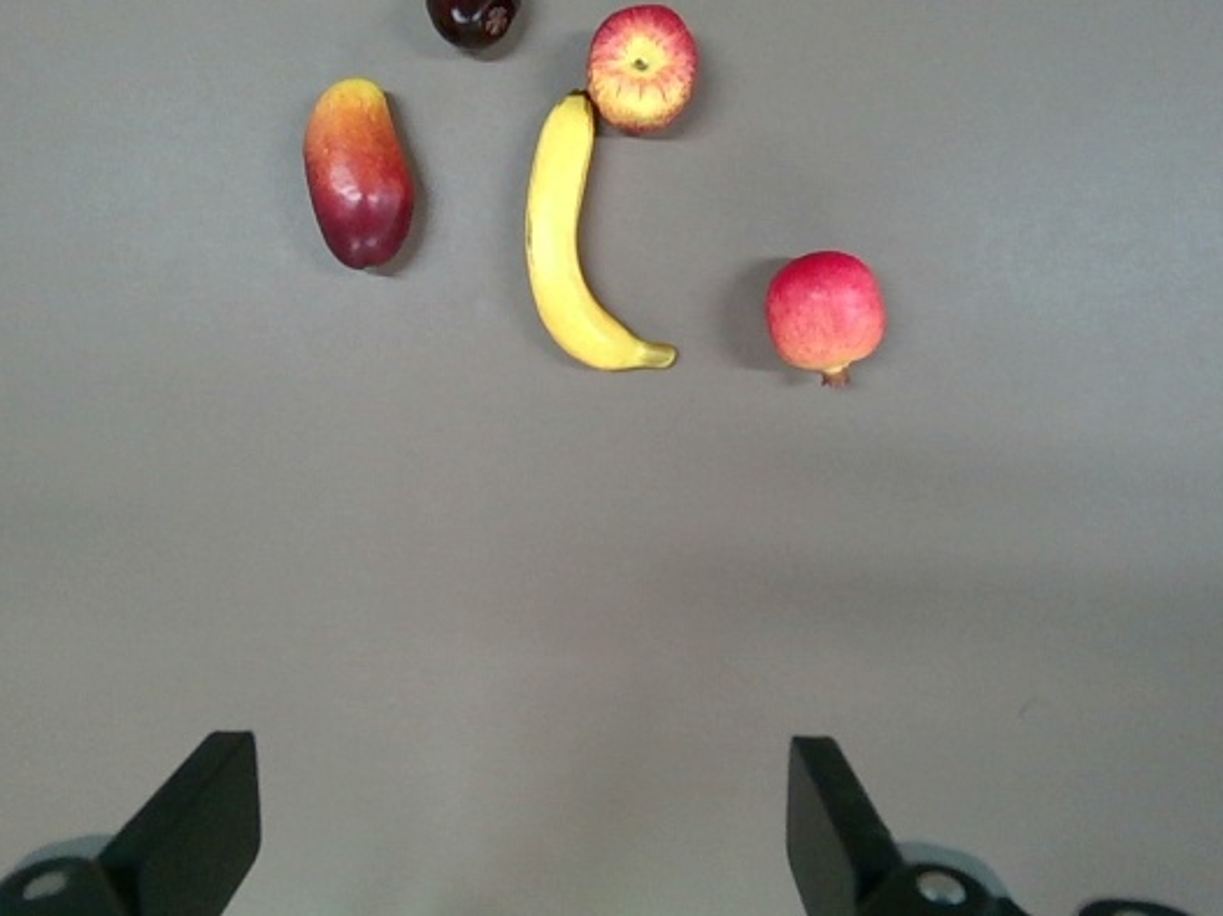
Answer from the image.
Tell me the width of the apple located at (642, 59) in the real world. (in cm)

Approx. 6.6 cm.

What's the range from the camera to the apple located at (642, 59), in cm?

Approx. 55.2 cm.

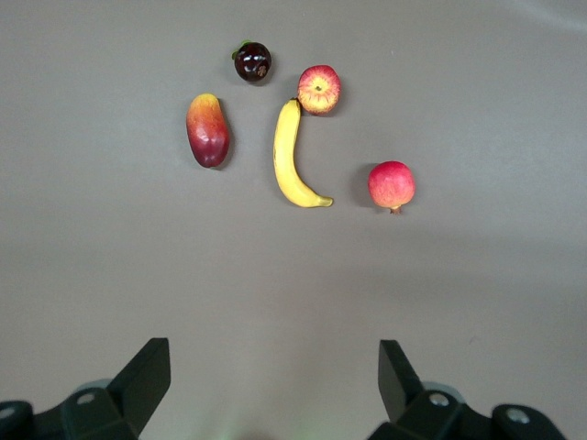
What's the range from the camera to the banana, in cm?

Approx. 60.6 cm.

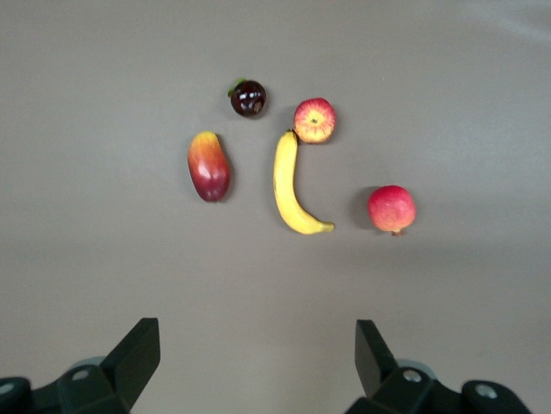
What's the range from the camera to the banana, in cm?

Approx. 58.3 cm.

